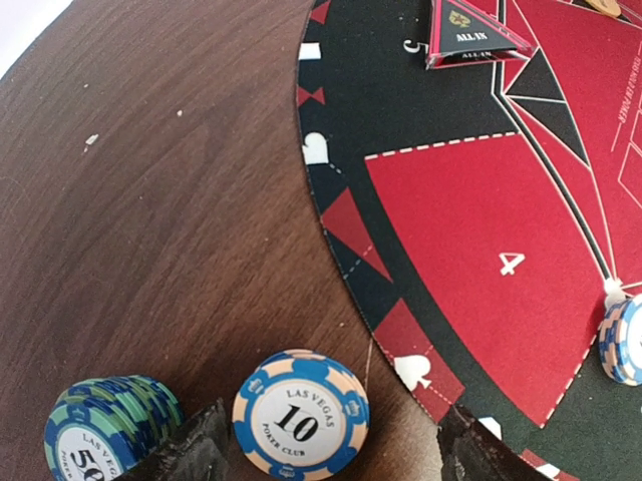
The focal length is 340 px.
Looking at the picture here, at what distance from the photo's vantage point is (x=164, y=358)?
12.1 centimetres

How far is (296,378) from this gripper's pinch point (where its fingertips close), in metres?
0.019

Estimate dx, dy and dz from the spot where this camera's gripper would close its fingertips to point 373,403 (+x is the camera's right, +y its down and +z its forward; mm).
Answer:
(15, 4, 23)

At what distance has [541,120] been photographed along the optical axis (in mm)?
138

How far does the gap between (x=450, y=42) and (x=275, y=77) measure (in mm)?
90

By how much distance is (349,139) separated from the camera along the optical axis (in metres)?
0.136

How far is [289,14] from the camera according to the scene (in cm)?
15.7

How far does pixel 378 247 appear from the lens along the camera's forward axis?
0.126 m

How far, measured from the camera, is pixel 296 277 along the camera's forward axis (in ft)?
0.416

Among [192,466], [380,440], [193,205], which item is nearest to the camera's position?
[192,466]

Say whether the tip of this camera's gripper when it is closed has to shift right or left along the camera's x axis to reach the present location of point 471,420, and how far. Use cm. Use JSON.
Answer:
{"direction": "right", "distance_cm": 3.8}

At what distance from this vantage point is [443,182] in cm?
13.1

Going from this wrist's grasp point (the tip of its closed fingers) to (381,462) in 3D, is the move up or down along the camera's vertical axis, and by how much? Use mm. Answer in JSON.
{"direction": "down", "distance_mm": 28}

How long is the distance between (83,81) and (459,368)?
0.838ft

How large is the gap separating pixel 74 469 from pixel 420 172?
0.164m

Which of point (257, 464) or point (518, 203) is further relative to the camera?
point (518, 203)

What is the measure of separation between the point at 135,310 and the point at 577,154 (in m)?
0.218

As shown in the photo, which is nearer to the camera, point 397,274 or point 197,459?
point 197,459

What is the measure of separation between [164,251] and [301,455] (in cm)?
9.6

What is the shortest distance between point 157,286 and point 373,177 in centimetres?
9.9

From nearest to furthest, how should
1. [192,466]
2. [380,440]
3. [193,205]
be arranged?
[192,466]
[380,440]
[193,205]

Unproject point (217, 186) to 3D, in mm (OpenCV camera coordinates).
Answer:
(-48, -27, 135)

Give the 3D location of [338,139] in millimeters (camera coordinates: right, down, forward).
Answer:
(3, -46, 136)

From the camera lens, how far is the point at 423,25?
5.97 inches

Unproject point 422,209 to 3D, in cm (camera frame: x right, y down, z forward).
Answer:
(3.6, -1.6, 12.9)

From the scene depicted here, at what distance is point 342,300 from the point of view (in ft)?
0.409

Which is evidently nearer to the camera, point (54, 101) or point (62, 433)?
point (62, 433)
